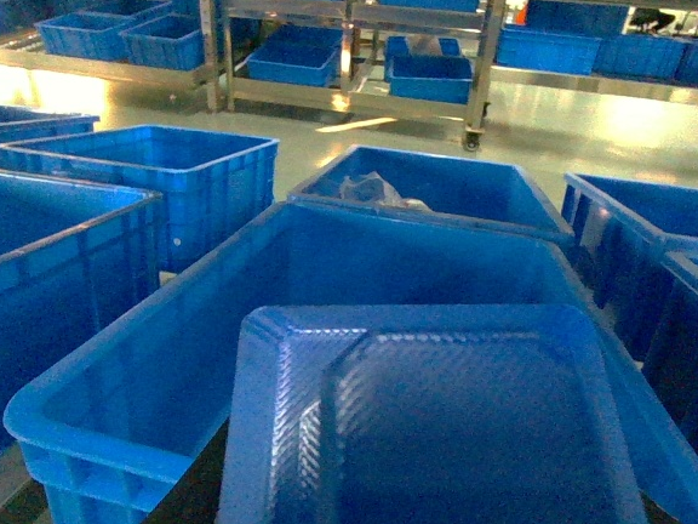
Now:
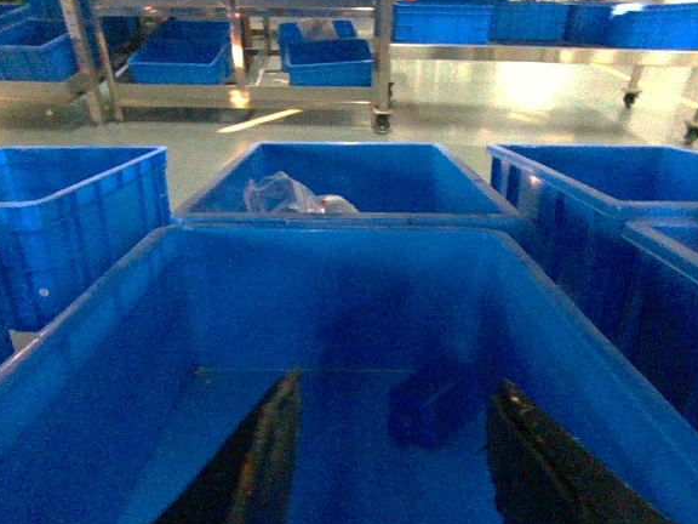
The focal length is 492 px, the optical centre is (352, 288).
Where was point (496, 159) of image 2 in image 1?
[570, 187]
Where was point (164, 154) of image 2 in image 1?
[276, 146]
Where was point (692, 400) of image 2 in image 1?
[693, 403]
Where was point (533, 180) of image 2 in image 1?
[601, 210]
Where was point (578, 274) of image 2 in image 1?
[622, 294]
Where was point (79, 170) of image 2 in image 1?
[206, 150]
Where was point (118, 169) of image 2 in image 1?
[241, 153]
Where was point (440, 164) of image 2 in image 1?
[515, 184]
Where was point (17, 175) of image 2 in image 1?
[157, 148]
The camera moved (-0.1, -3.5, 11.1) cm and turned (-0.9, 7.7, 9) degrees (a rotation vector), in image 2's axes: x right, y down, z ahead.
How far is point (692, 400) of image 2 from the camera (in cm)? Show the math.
Match in image 1: (693, 403)
Lens distortion: small
With the camera's turn undone = (693, 403) rotated by (0.9, -7.7, -9) degrees = (614, 341)
Shift in x = 614 − 692 = -78 px
Pixels from centre = 614 − 352 = 262 px
Depth = (focal length × move right − pixels from centre × move ahead) ÷ shift = (492 × (-0.1) − 262 × 11.1) ÷ (-78) = (-49.2 − 2908.2) ÷ (-78) = -2957.4 ÷ (-78) = 37.9 cm
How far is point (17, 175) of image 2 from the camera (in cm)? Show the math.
Match in image 1: (157, 148)
Lens distortion: small
With the camera's turn undone = (157, 148) rotated by (0.9, -7.7, -9) degrees = (53, 170)
Shift in x = 53 − 17 = 36 px
Pixels from centre = 53 − 352 = -299 px
Depth = (focal length × move right − pixels from centre × move ahead) ÷ shift = (492 × (-0.1) − (-299) × 11.1) ÷ 36 = (-49.2 − (-3318.9)) ÷ 36 = 3269.7 ÷ 36 = 90.8 cm
